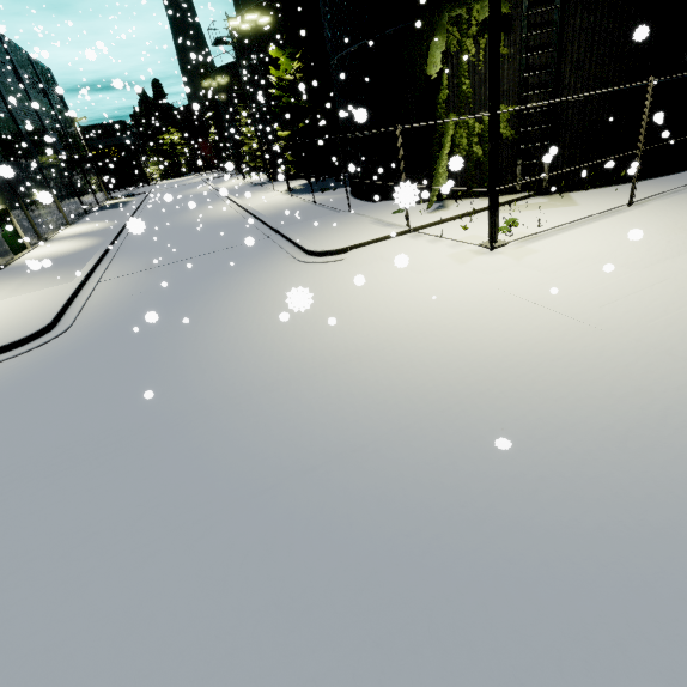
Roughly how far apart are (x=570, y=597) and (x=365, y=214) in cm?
1437

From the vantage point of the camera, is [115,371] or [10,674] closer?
[10,674]

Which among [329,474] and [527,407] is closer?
[329,474]

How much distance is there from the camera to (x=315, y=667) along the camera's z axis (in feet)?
9.59

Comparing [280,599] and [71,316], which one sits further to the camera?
[71,316]

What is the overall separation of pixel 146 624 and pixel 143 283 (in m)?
12.0

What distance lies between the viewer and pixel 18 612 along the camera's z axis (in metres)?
3.78

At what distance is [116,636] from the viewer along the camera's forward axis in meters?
3.41

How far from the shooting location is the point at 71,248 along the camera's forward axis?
23219 mm

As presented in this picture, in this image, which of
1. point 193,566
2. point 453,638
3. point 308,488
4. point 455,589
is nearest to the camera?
point 453,638

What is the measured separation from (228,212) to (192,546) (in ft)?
78.0

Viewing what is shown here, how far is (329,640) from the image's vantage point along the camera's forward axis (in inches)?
120

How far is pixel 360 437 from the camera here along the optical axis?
193 inches

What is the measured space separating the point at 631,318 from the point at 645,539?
4108mm

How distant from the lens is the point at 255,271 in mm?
12186

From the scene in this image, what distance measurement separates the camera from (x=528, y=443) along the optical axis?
4319 millimetres

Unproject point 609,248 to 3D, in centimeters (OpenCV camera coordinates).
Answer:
(603, -216, 842)

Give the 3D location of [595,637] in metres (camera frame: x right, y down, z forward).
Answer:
(1.81, 2.11, 2.73)

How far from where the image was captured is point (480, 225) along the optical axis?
1174cm

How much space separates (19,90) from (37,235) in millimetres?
17607

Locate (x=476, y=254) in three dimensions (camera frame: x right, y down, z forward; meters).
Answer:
(3.42, -2.28, 9.61)

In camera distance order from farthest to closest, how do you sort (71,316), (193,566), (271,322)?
1. (71,316)
2. (271,322)
3. (193,566)

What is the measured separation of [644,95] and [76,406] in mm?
17590
